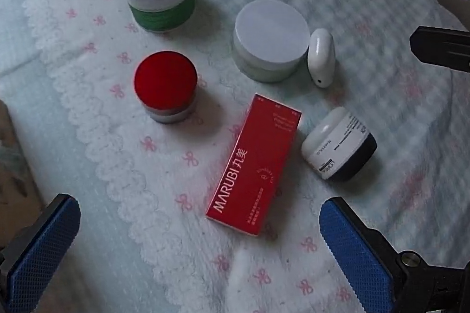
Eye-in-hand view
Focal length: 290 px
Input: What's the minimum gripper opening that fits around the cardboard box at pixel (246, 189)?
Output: Side to side, the width of the cardboard box at pixel (246, 189) is about 40mm.
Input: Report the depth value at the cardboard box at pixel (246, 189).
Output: Measured from the camera, the cardboard box at pixel (246, 189) is 199mm away.
